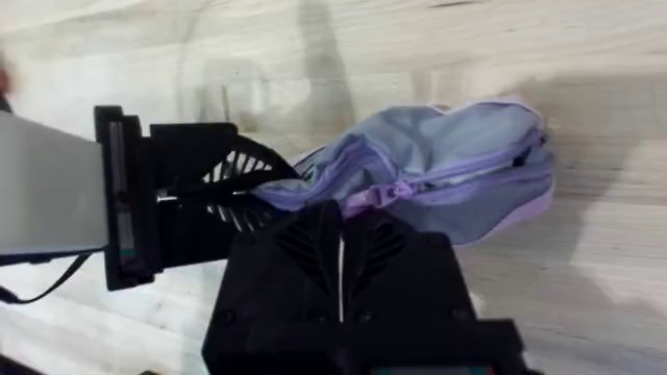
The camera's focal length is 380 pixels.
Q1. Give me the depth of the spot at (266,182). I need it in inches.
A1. 10.3

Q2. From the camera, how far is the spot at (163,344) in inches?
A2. 17.6

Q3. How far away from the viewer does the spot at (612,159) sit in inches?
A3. 9.5

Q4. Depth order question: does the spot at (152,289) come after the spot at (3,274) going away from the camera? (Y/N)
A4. N

